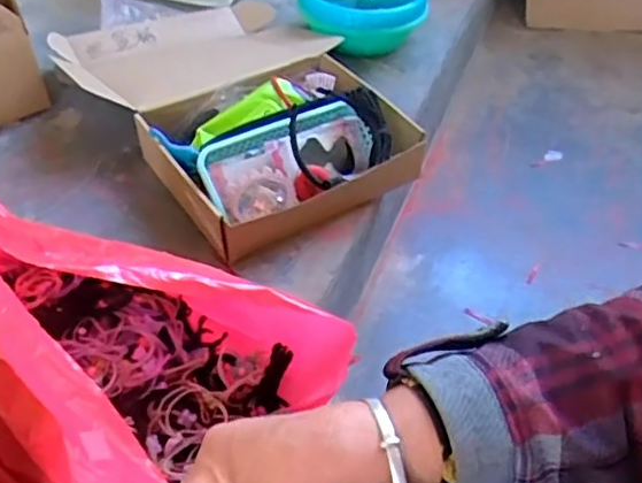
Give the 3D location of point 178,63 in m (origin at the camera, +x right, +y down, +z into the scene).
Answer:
(-0.259, -0.323, 1.237)

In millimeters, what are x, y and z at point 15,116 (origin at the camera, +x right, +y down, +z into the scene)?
(-487, -199, 1085)

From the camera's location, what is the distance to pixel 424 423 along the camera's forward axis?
1.004 feet

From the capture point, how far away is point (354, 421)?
31.0 cm

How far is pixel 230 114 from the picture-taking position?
3.285ft

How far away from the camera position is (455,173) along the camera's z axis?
4.297 feet

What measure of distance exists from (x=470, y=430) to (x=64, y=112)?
3.330ft

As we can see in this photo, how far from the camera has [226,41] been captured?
1.28 meters

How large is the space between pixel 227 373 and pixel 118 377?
0.349 ft

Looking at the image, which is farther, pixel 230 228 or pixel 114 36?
pixel 114 36

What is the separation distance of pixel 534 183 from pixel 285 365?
82.8cm

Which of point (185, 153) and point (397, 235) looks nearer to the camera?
point (185, 153)

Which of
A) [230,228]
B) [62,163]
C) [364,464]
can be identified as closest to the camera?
[364,464]

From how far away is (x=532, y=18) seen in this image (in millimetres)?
2017

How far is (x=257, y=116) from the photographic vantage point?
1.00 m

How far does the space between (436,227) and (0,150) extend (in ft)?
2.37

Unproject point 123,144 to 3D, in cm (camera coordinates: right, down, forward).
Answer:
(-31.0, -15.2, 106.9)

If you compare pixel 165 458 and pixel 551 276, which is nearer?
pixel 165 458

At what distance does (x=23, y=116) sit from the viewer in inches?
43.26

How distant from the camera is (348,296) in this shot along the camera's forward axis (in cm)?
99.1

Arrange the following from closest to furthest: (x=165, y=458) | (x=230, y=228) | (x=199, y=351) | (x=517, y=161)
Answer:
(x=165, y=458)
(x=199, y=351)
(x=230, y=228)
(x=517, y=161)

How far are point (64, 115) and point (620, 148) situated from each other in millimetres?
1073

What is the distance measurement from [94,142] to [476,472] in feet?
3.02
